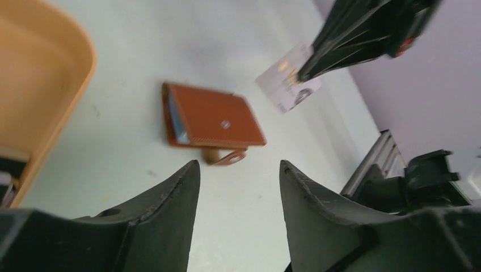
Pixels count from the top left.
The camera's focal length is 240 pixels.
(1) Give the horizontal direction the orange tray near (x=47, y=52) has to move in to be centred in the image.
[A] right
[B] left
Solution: A
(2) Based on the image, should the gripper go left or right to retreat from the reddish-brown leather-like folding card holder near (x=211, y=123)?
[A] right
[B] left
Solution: A
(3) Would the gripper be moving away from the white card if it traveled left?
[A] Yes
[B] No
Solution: A
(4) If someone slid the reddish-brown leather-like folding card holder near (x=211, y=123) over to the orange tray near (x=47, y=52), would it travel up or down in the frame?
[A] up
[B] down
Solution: A
